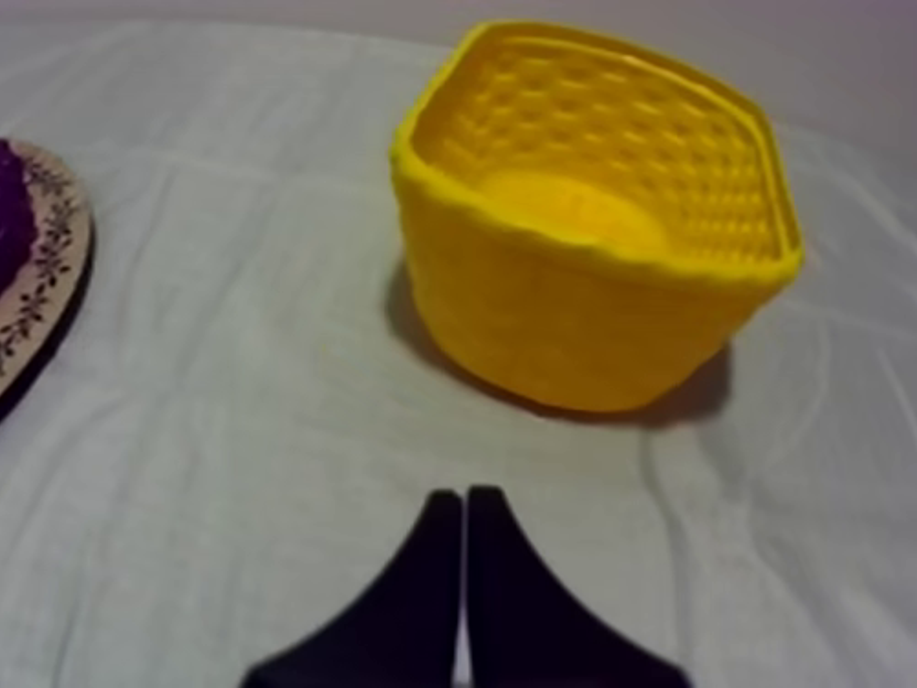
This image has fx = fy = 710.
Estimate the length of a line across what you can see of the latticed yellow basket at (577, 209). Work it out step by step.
True span ≈ 16.2 cm
Opposite edges: (392, 149), (772, 295)
Span in pixels = √((772 − 392)² + (295 − 149)²) = 407 px
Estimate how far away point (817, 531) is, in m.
0.311
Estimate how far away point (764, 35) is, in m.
0.564
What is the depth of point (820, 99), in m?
0.599
